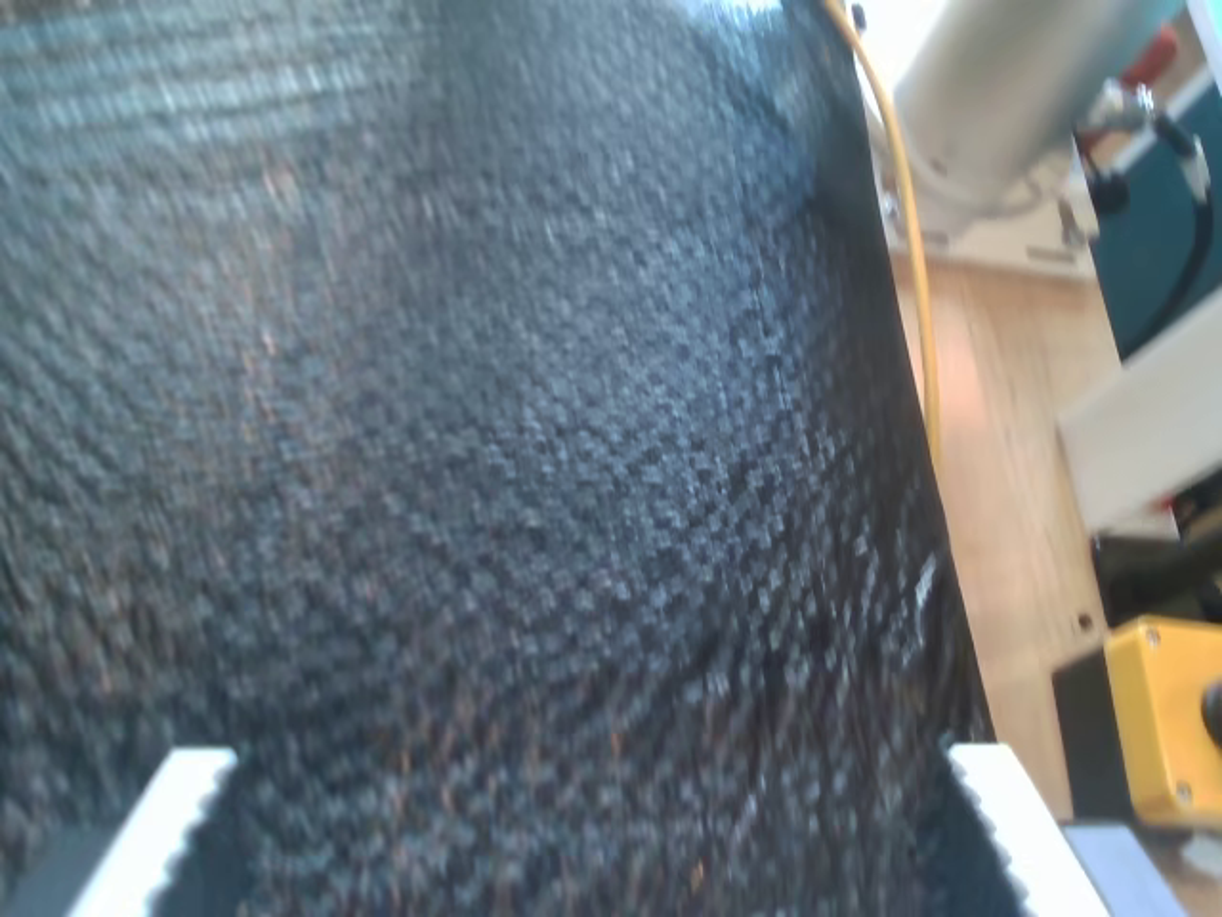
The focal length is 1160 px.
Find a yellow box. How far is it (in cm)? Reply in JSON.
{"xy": [1156, 736], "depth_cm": 43.3}
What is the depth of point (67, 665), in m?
0.313
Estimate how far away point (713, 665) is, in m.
0.359
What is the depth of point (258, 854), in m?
0.303
